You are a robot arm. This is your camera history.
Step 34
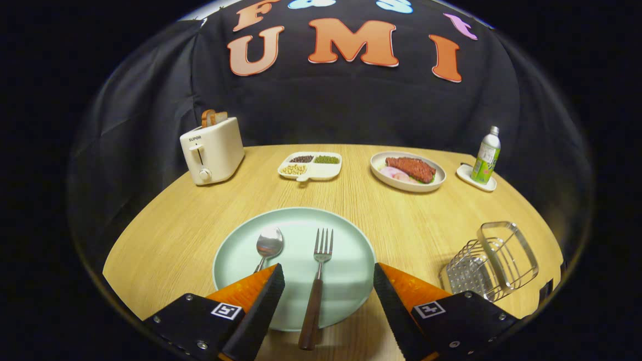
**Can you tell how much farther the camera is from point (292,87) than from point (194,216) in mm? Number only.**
333

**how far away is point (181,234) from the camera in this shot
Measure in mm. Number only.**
251

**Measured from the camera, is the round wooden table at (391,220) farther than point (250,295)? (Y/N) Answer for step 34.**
Y

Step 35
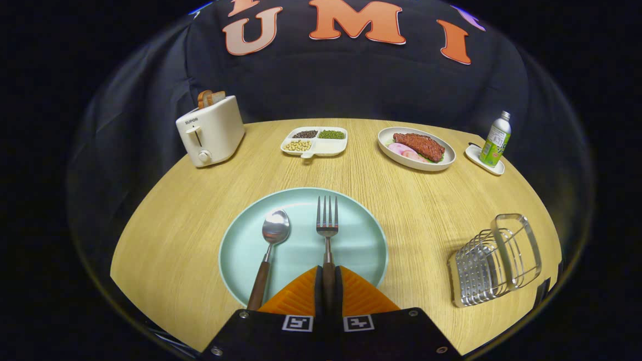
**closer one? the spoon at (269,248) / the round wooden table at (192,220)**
spoon

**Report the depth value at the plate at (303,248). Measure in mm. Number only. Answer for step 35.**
208

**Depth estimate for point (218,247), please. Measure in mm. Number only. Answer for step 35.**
213

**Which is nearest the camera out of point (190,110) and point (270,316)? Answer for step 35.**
point (270,316)

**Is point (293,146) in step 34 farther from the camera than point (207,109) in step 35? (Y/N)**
Y

